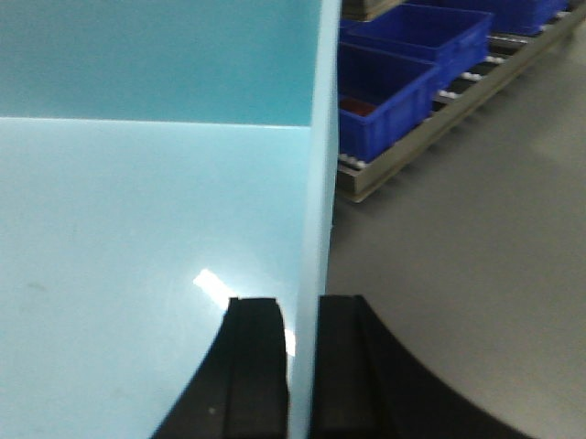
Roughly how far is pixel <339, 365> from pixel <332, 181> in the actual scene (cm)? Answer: 6.8
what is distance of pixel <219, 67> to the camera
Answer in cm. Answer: 24.2
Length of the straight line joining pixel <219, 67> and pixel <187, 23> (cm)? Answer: 2.6
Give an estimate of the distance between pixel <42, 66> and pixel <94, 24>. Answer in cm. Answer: 3.9
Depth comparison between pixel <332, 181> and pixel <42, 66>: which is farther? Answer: pixel <42, 66>
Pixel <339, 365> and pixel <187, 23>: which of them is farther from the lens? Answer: pixel <187, 23>
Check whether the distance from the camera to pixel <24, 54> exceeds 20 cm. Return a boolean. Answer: True
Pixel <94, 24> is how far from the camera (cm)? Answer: 23.5
